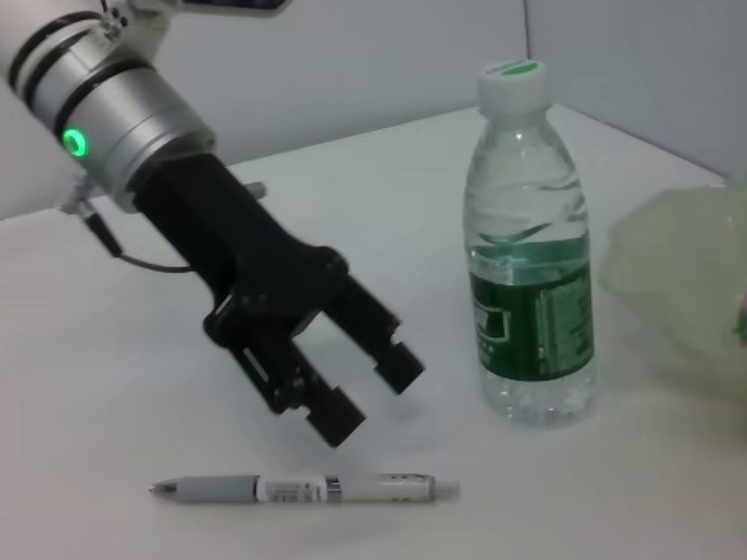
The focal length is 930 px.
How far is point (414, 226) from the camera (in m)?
0.710
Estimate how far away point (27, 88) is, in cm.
43.0
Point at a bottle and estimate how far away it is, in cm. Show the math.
Location: (528, 259)
Edge pixels: (511, 62), (544, 423)
Size in pixels = sqrt((544 - 511)^2 + (423 - 62)^2) = 363 px
True size ≈ 17.9 cm
Distance = focal length * true size / size in pixels = 930 * 17.9 / 363 = 45.9 cm
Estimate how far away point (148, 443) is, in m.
0.495
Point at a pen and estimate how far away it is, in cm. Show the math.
Location: (306, 488)
Edge pixels: (150, 490), (459, 488)
Size in pixels = sqrt((459 - 150)^2 + (490 - 488)^2) = 309 px
True size ≈ 14.9 cm
Distance = focal length * true size / size in pixels = 930 * 14.9 / 309 = 44.8 cm
